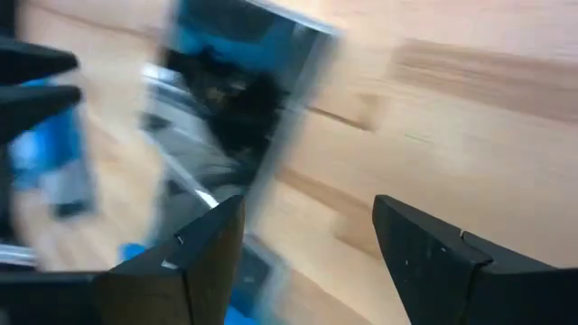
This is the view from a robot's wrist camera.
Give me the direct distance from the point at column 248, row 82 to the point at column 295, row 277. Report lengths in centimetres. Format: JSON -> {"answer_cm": 12.7}
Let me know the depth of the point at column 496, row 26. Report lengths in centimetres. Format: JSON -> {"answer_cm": 11.3}
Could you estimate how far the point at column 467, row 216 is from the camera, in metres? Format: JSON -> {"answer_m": 0.121}
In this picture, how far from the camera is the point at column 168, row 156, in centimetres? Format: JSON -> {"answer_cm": 25.2}
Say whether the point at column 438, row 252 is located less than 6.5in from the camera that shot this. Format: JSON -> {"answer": true}
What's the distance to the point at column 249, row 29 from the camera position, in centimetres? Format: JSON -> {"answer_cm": 18.9}
